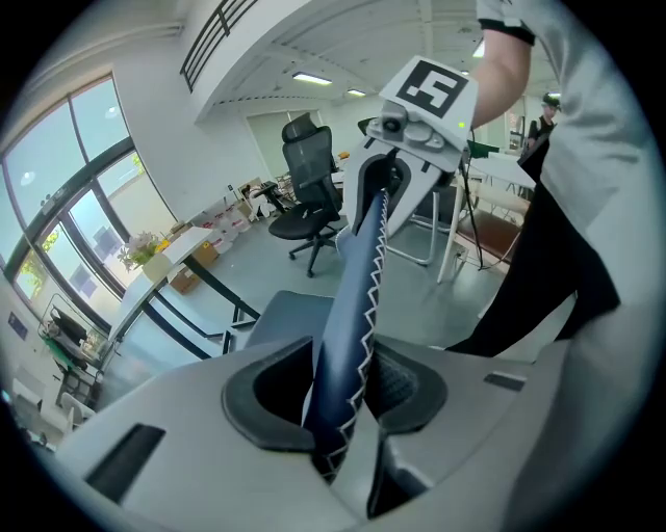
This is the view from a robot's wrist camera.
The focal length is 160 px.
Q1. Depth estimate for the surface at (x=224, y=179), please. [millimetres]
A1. 2638mm

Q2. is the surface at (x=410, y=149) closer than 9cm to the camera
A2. no

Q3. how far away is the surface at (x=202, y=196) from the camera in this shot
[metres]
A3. 2.379m

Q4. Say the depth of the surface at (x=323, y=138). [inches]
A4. 38.0in

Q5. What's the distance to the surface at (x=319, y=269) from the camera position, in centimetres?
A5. 135.3cm

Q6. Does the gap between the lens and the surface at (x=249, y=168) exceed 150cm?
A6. yes

